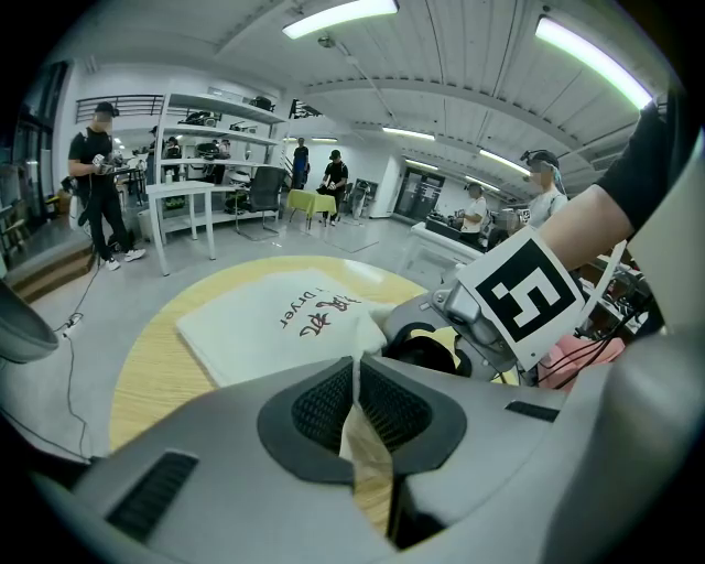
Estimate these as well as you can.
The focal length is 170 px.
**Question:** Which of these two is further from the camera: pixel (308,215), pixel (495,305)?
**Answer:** pixel (308,215)

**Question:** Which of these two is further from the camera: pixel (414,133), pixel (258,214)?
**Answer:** pixel (414,133)

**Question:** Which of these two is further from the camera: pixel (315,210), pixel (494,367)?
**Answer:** pixel (315,210)

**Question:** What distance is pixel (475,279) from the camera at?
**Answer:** roughly 0.3 ft

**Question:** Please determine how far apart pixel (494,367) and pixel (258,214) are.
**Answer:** roughly 10.6 ft

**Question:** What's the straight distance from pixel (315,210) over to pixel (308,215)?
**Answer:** roughly 0.5 ft

